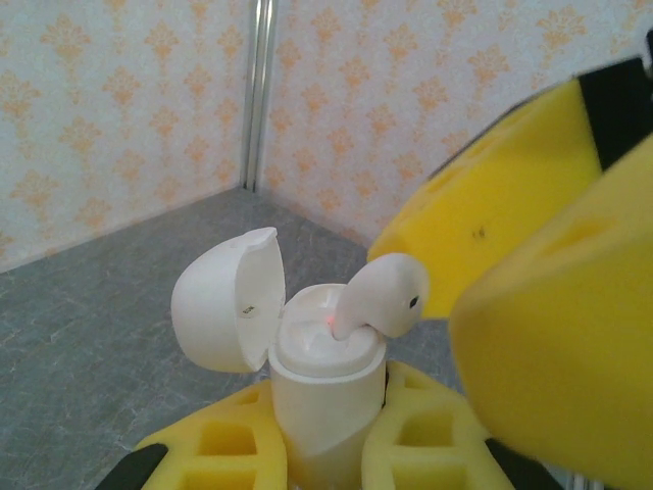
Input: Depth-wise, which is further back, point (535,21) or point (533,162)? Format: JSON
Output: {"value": "point (535,21)"}
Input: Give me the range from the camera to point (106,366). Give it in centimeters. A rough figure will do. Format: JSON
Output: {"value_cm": 44}
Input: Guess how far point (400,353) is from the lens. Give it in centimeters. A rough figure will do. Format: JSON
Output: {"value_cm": 54}
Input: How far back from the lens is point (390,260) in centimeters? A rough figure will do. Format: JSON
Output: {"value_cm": 7}
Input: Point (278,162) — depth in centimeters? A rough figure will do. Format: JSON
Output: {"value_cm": 86}
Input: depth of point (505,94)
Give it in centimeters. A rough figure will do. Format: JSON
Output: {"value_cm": 58}
